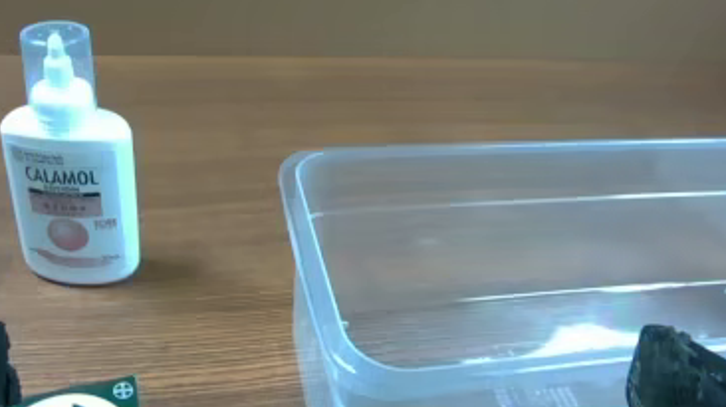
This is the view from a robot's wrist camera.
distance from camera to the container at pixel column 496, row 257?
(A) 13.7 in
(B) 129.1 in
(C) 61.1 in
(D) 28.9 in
A

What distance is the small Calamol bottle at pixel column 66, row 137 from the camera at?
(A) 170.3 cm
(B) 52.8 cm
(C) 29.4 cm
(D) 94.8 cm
C

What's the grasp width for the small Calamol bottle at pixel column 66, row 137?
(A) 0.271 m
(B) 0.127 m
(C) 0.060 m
C

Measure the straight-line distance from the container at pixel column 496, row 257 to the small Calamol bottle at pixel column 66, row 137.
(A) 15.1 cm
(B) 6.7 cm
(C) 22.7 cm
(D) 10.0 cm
C

